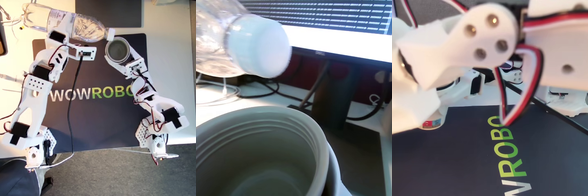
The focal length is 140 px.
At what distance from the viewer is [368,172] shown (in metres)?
0.184

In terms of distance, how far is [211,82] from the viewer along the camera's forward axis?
17.92 inches

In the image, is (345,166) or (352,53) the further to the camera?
(345,166)

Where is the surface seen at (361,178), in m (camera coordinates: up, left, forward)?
(-0.110, -0.092, 0.174)

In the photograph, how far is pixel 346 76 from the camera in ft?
0.786

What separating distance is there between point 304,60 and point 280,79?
0.124 m

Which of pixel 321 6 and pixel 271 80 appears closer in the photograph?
pixel 321 6

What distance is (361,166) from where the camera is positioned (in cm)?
19.3

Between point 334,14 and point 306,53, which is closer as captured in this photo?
point 334,14

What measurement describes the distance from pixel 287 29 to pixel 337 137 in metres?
0.203

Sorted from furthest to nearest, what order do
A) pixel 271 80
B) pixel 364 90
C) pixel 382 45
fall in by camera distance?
pixel 271 80 → pixel 364 90 → pixel 382 45

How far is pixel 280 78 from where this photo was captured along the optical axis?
1.796 feet

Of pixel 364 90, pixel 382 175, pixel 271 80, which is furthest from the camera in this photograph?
pixel 271 80

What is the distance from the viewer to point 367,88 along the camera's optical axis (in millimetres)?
418

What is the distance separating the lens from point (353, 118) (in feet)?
0.911

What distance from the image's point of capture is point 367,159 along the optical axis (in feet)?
0.675

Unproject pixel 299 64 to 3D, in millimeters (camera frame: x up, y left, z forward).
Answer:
(120, -22, 494)

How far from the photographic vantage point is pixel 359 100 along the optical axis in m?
0.440

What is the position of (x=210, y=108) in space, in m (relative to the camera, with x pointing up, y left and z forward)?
(-0.025, 0.188, 0.322)

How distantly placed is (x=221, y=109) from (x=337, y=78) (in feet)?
0.862

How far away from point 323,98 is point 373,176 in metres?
0.149

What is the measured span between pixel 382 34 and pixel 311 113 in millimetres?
197

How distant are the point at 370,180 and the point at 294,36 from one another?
22.6 centimetres
